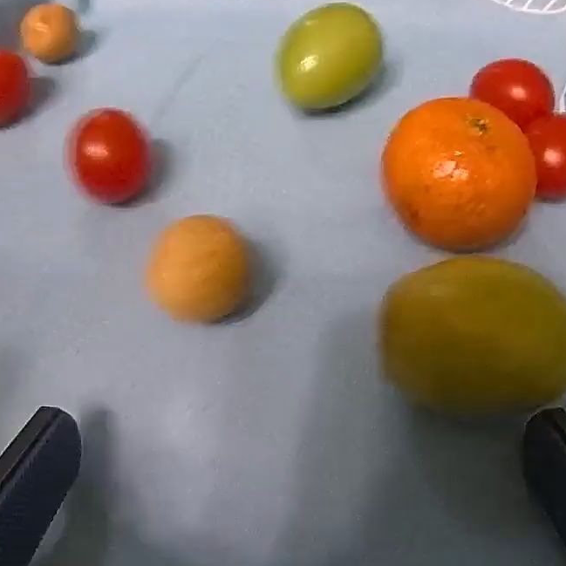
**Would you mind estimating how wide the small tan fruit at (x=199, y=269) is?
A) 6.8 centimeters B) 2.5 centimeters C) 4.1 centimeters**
B)

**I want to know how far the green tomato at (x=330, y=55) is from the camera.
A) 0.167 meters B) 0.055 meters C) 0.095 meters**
A)

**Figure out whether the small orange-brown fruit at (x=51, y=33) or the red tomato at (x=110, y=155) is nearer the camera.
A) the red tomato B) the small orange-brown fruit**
A)

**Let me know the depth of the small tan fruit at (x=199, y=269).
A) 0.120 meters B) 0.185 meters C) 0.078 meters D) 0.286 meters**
A)

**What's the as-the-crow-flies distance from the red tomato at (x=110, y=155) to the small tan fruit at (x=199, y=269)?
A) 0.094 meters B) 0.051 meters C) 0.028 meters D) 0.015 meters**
B)

